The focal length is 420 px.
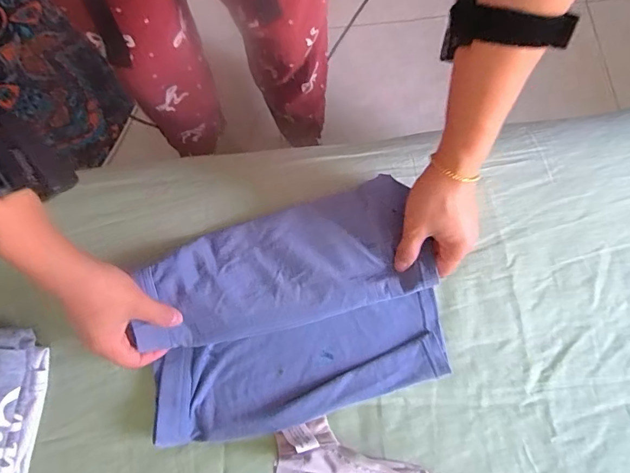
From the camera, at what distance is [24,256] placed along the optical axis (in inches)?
12.17

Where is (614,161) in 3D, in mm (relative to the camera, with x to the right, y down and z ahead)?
(316, -79, 448)

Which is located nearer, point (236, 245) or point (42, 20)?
point (236, 245)

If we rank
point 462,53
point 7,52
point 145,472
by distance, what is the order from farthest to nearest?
point 7,52 > point 145,472 > point 462,53

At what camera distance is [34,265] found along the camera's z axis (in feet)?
1.024

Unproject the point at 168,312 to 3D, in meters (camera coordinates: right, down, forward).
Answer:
(-0.135, 0.069, 0.390)

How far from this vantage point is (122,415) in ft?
1.317

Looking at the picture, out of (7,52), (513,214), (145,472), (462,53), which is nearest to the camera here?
(462,53)

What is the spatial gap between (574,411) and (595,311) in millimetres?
97

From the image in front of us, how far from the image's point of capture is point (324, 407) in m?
0.391

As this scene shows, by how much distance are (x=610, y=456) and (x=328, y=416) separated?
0.256 m

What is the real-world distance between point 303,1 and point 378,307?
400 millimetres

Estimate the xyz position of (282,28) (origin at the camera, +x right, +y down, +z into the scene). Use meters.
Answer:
(-0.043, -0.275, 0.561)

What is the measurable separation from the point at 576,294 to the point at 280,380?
29.8cm

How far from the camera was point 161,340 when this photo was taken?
392 mm

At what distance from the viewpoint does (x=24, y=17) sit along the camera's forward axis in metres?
1.034

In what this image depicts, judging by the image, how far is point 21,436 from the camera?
0.386 meters

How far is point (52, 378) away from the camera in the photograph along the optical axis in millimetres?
413

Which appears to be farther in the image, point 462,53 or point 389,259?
point 389,259

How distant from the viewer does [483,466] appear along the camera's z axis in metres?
0.384

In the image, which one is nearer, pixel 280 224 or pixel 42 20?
pixel 280 224

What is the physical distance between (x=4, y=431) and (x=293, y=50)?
543mm

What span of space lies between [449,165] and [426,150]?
136mm
